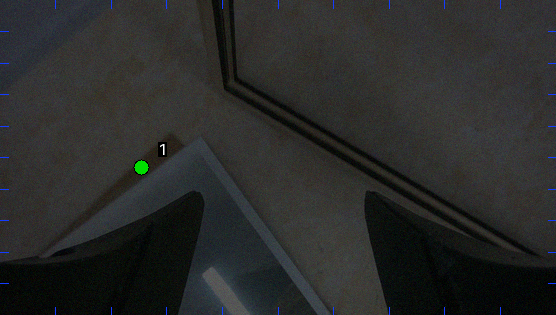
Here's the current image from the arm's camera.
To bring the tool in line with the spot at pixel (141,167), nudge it left.
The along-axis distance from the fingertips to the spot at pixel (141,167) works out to 12.3 centimetres.
